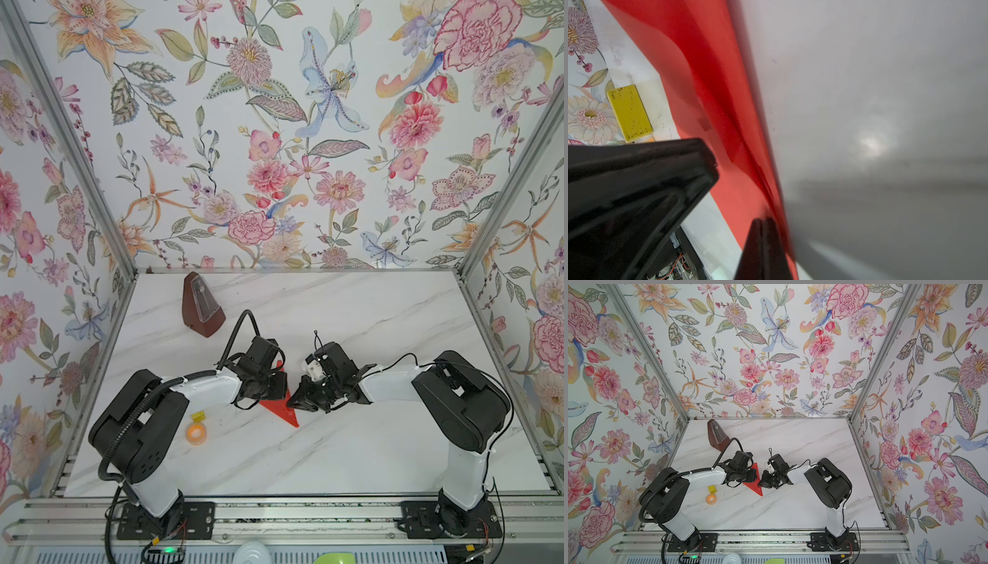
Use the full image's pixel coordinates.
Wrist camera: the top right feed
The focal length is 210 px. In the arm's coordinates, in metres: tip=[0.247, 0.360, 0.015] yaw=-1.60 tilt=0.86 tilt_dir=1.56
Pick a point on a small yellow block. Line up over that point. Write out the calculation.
Small yellow block: pixel (629, 112)
Where the gripper would land: (768, 221)
Offset right in the picture ≈ -0.223 m
Offset up in the picture ≈ -0.028 m (measured in the arm's xy plane; from this camera angle, the point appears above the landing spot)
Picture right, in the arm's axes = (cos(yaw), sin(yaw)) = (cos(-1.60), sin(-1.60)) = (-0.029, -1.000)
Picture up, in the arm's axes = (-sin(yaw), cos(yaw)) = (1.000, -0.029)
Move = offset right · picture right + offset up · picture up = -0.223 · (-0.029, -1.000) + (-0.028) · (1.000, -0.029) = (-0.022, 0.224) m
Target = tip + move = (0.247, 0.360) + (-0.022, 0.224) = (0.225, 0.584) m
Distance to move = √((-0.022)² + 0.224²) = 0.225 m
Already lined up (within 0.02 m)? 0.225 ≥ 0.02, so no
